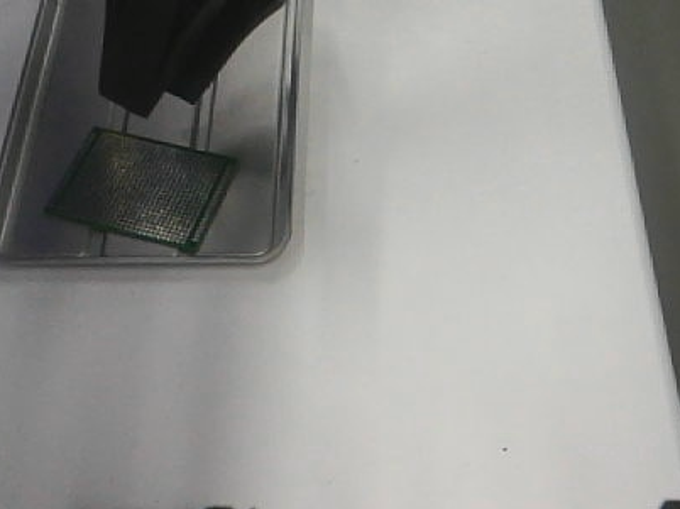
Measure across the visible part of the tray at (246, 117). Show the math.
Actual span ≈ 14.3 cm
Edges: (7, 132), (295, 132)
Span in pixels = 295 - 7 = 288 px
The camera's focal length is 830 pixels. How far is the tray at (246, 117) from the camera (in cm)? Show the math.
Depth = focal length × actual span / span in pixels = 830 × 14.3 / 288 = 41.2 cm
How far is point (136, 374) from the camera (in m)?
0.373
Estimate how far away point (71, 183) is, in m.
0.414
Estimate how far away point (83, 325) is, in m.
0.383
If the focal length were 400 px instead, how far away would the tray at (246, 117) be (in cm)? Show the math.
Depth = focal length × actual span / span in pixels = 400 × 14.3 / 288 = 19.9 cm
